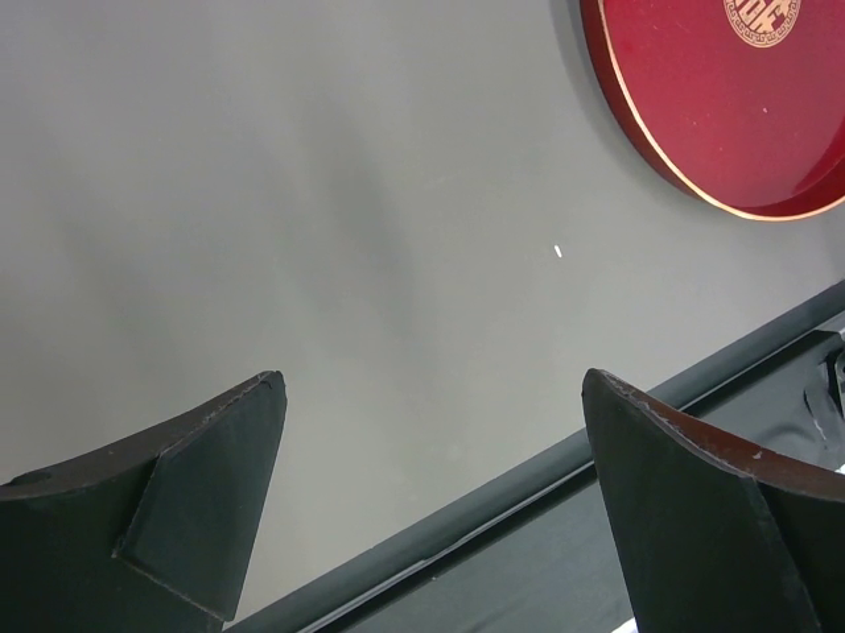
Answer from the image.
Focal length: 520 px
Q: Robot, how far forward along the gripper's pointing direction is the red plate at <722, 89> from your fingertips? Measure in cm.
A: 25.4
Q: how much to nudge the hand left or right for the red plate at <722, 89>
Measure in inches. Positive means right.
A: 7.5
